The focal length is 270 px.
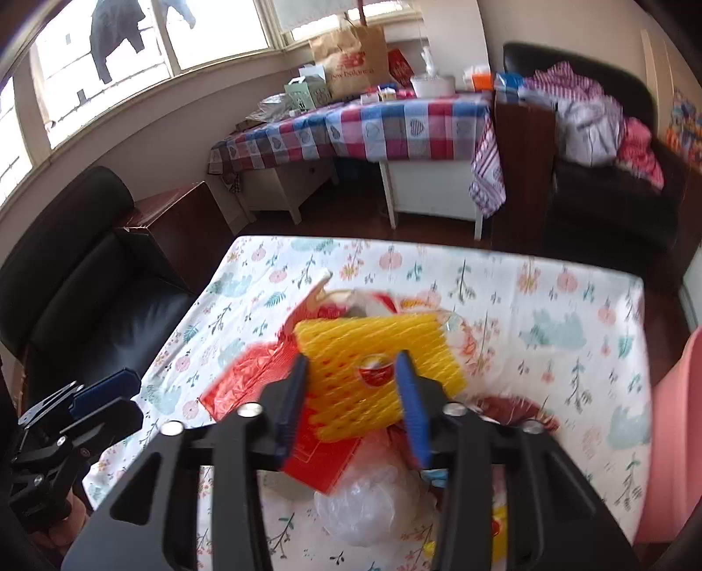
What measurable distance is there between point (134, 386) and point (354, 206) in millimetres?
1318

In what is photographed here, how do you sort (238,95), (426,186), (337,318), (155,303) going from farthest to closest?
1. (238,95)
2. (426,186)
3. (155,303)
4. (337,318)

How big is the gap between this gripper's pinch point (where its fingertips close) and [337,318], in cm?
9.5

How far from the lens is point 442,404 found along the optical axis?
0.08m

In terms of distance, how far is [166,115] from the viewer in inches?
33.64

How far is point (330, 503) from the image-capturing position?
0.343ft

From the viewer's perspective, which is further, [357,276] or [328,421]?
[357,276]

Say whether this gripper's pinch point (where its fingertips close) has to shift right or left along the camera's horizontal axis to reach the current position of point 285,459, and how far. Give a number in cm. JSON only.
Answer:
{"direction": "left", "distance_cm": 2.0}

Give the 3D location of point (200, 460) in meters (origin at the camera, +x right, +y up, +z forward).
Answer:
(-0.047, -0.052, 0.061)

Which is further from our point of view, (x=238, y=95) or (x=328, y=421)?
(x=238, y=95)

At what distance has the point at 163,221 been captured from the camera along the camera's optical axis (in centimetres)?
46.4

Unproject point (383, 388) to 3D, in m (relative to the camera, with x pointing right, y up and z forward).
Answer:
(0.014, -0.044, 0.115)

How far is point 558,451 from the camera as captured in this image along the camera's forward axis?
0.05 meters

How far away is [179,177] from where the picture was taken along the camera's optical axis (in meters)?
1.06

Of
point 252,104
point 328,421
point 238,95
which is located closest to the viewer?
point 328,421

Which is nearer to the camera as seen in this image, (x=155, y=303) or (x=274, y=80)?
(x=155, y=303)

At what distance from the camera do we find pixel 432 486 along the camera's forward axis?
109 mm

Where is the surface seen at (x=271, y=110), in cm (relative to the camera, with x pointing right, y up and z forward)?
(-39.1, 86.6, 105.2)

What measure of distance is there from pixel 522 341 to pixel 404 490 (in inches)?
6.02

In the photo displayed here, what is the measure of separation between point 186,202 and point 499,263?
603 millimetres

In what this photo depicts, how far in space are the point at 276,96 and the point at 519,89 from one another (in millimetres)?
1065

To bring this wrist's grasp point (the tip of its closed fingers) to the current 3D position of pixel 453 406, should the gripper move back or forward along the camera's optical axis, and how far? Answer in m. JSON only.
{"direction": "back", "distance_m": 0.053}

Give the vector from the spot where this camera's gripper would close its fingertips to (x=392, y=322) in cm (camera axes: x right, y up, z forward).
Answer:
(1.9, 2.1, 0.2)

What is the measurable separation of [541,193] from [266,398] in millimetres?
873

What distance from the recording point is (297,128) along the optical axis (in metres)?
0.91

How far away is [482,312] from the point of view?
215 millimetres

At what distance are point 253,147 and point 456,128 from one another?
867mm
